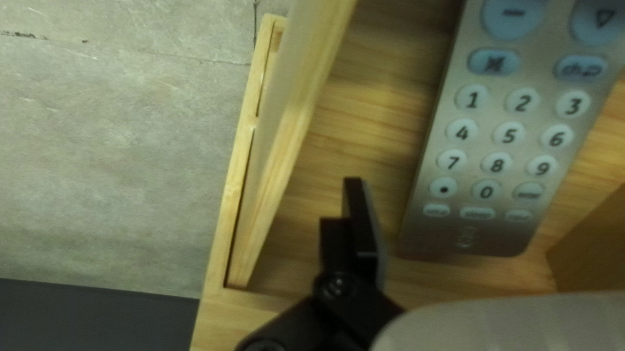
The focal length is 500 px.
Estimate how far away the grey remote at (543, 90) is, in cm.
14.9
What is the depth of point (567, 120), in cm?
14.9
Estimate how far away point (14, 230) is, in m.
0.438
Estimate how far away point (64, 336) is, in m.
0.505
